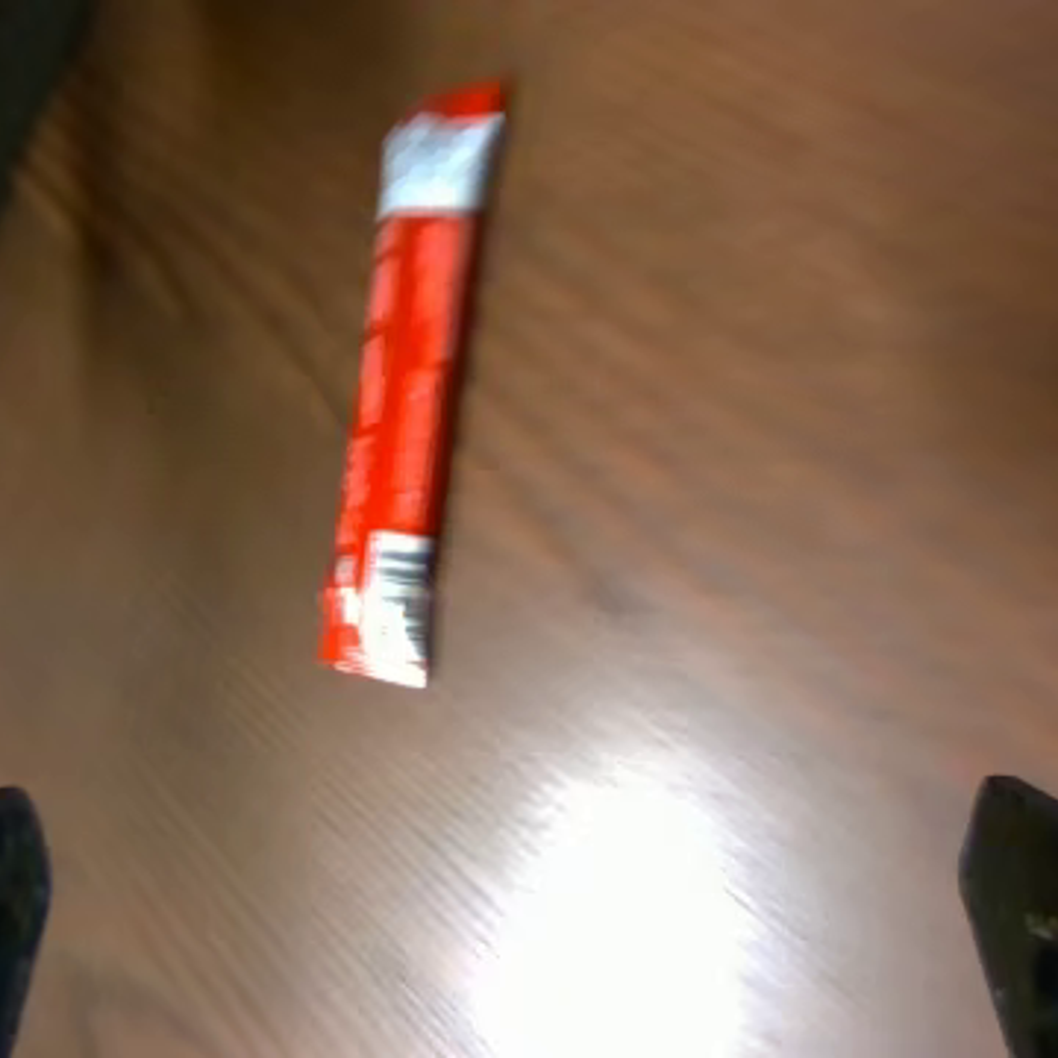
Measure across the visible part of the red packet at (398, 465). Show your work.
Real size: about 15.5 cm
Edge pixels: (370, 674), (449, 95)
Apparent size = sqrt((449 - 370)^2 + (674 - 95)^2) = 584 px
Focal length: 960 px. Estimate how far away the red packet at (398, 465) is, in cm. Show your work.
Distance = focal length * real size / apparent size = 960 * 15.5 / 584 = 25.5 cm
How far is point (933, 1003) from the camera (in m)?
0.193
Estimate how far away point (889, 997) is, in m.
0.198
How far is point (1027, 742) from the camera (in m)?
0.186
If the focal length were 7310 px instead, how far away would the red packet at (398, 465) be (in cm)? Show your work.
Distance = focal length * real size / apparent size = 7310 * 15.5 / 584 = 194.0 cm
